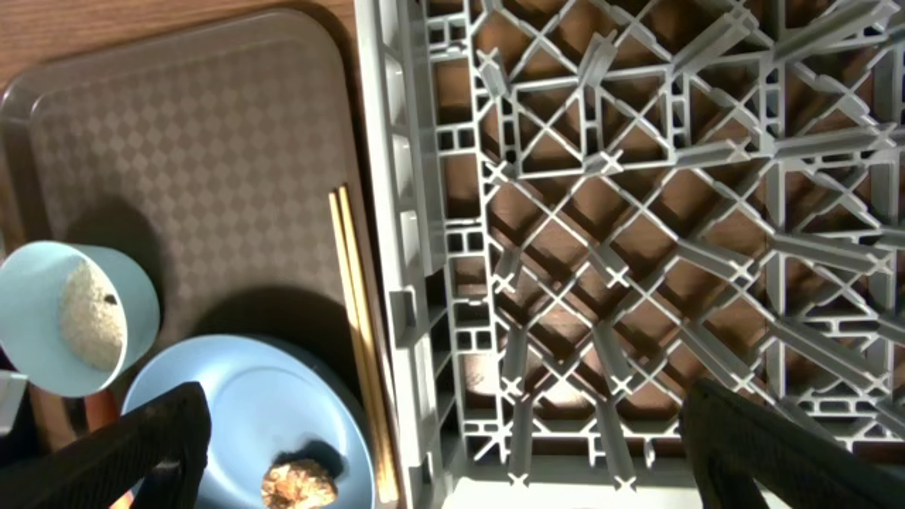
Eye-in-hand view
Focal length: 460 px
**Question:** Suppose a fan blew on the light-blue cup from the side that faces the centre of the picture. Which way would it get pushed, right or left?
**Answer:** left

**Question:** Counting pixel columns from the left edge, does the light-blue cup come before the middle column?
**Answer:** yes

